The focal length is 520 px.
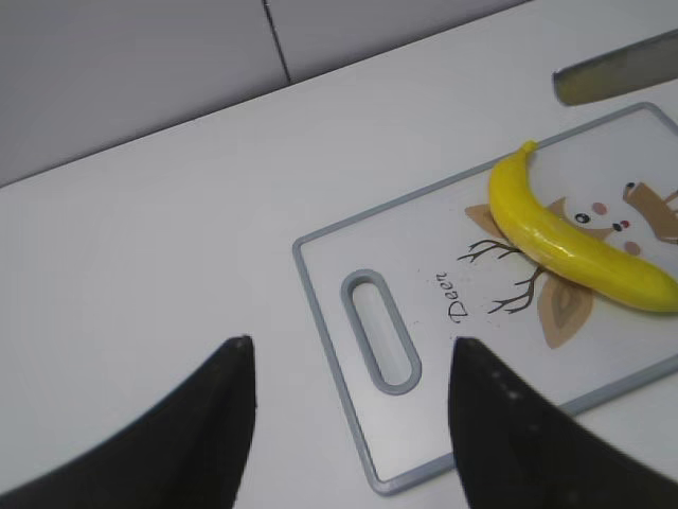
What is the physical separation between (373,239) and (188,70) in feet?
0.960

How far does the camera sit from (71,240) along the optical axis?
1.800 feet

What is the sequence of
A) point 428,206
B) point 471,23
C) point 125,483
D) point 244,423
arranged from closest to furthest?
1. point 125,483
2. point 244,423
3. point 428,206
4. point 471,23

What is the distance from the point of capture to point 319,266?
468 millimetres

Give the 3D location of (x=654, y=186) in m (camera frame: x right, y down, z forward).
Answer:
(0.265, -0.045, 0.447)

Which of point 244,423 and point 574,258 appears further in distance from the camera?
point 574,258

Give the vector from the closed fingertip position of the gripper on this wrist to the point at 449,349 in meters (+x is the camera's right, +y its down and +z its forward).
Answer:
(0.081, 0.053, 0.283)

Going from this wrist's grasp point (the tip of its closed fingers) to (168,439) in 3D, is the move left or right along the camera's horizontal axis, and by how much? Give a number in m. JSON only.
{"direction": "left", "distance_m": 0.027}

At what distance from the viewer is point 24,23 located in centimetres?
49.0

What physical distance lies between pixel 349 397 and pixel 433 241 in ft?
0.503

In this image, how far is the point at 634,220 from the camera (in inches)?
17.05

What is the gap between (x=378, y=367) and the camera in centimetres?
40.7

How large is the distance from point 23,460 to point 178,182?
0.952 ft

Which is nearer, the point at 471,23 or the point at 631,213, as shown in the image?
the point at 631,213

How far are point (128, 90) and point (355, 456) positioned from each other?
1.470 feet

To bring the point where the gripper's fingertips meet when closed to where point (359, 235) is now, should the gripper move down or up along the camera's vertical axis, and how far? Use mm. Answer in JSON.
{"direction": "up", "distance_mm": 35}

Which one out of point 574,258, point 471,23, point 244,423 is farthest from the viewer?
point 471,23

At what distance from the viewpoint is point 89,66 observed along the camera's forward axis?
54.1cm

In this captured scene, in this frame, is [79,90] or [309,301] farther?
[79,90]

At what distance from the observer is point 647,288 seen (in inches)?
14.61

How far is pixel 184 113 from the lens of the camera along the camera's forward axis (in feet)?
2.035

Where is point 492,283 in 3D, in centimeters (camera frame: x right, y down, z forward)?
(12.2, 3.7, 42.6)

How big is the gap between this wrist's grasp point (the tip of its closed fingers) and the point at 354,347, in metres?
0.305

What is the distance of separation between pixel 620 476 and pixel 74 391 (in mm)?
477

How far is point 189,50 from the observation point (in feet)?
1.841

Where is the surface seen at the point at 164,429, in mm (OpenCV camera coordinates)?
(-27, 29, 79)

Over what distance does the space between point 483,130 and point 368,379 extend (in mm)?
274
